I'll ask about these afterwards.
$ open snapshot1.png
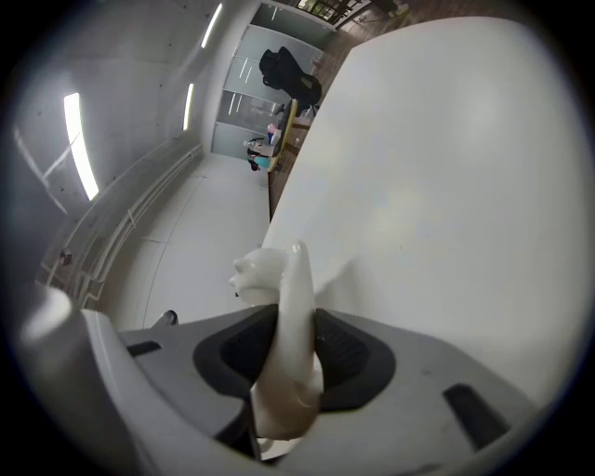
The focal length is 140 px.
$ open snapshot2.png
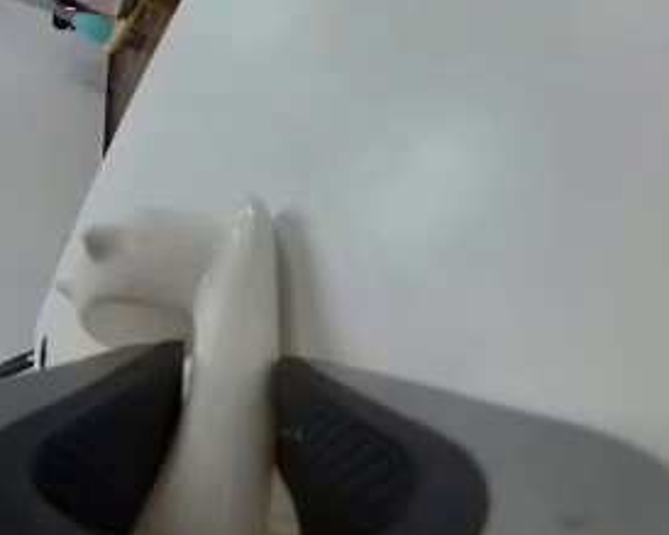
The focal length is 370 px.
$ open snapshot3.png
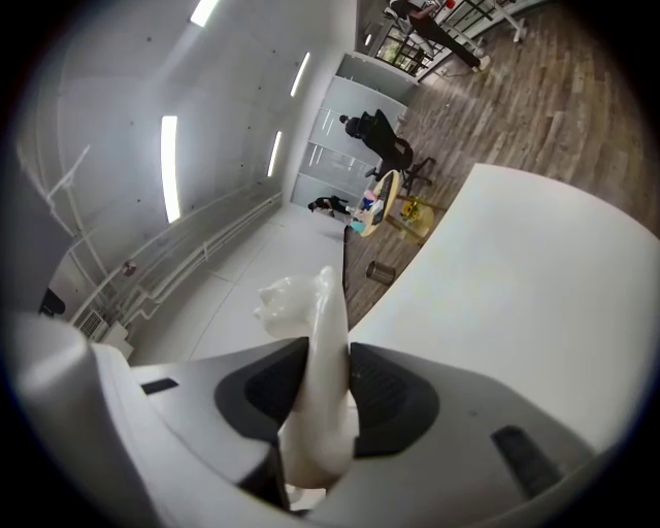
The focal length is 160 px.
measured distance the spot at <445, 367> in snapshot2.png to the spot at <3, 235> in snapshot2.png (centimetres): 300
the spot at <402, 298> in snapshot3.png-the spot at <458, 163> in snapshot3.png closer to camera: spot at <402, 298> in snapshot3.png
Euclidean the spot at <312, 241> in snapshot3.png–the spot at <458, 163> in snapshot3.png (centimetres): 381
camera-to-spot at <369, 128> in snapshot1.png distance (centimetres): 13
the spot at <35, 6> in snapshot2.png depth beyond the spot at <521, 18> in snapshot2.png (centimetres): 288
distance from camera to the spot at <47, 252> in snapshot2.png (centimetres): 220
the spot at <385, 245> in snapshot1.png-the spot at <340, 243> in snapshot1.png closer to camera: spot at <385, 245> in snapshot1.png
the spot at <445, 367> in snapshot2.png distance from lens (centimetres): 11
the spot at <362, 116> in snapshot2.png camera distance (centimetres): 13
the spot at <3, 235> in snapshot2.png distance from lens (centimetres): 197
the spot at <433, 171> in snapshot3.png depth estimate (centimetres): 162
